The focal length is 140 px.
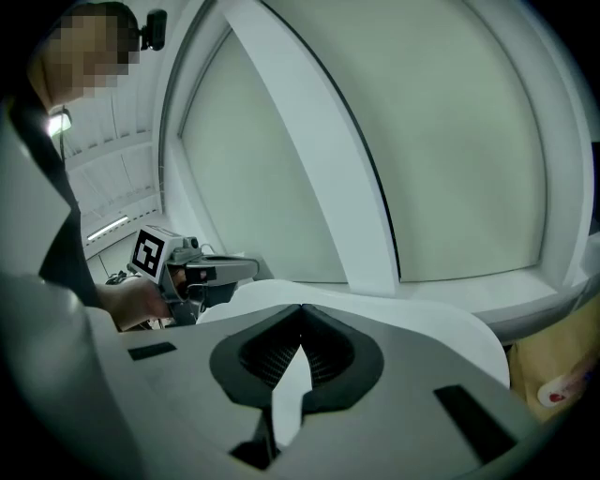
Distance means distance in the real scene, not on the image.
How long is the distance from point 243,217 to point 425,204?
1286 mm

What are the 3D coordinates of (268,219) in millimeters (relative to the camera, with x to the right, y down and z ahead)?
(-238, -133, 1045)

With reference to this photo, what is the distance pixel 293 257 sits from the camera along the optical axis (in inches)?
41.81

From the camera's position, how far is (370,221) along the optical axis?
46.8 centimetres

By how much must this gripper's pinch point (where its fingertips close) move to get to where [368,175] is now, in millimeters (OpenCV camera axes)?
(237, -260, 319)

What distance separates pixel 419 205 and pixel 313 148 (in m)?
0.48

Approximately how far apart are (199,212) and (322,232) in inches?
67.69

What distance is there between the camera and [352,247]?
55.6cm

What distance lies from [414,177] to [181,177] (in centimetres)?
235.4

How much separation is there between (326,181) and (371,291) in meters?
0.52

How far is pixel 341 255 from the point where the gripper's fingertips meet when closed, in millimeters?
534

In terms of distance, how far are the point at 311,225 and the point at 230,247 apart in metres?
1.33

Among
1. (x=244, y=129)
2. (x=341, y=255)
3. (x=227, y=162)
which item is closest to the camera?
(x=341, y=255)

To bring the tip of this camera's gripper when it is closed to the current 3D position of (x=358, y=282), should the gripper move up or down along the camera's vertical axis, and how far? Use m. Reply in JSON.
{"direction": "down", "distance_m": 0.157}

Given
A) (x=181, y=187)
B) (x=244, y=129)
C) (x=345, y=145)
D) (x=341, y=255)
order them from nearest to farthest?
(x=345, y=145) → (x=341, y=255) → (x=244, y=129) → (x=181, y=187)

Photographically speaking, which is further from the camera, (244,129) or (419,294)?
(244,129)

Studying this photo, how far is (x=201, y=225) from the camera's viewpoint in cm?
165.2

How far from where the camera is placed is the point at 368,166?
1.467 ft

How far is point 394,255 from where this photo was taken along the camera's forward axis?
533 millimetres

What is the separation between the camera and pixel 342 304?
67.7 cm

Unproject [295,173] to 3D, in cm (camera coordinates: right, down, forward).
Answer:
(-2.5, -35.4, 74.7)

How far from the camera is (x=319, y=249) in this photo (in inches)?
34.99

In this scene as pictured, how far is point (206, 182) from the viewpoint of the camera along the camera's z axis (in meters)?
1.40

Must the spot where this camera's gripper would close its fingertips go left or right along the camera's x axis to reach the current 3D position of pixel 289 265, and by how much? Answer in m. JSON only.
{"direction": "left", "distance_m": 0.083}

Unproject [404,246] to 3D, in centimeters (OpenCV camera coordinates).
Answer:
(48.9, 4.0, 57.7)

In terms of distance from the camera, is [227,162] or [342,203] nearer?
[342,203]

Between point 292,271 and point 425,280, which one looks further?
point 292,271
